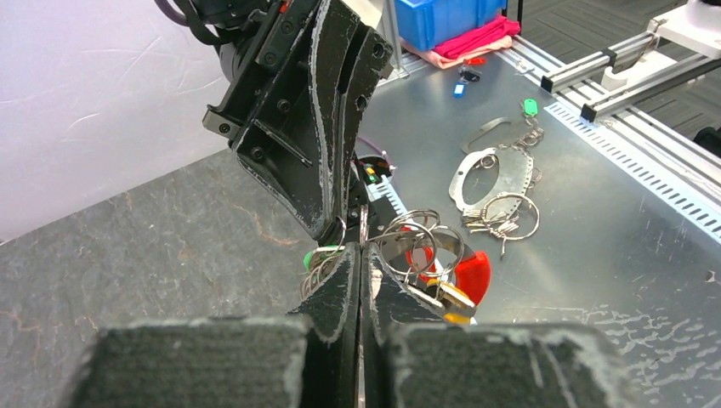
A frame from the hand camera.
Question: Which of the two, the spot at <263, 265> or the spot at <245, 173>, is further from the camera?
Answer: The spot at <245, 173>.

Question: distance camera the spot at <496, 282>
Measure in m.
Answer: 0.512 metres.

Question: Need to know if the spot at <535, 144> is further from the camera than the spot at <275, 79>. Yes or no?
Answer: Yes.

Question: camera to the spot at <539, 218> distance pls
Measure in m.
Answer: 0.559 metres.

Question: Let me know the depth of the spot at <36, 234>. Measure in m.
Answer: 0.794 metres.

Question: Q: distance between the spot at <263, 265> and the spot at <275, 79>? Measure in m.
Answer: 0.471 metres.

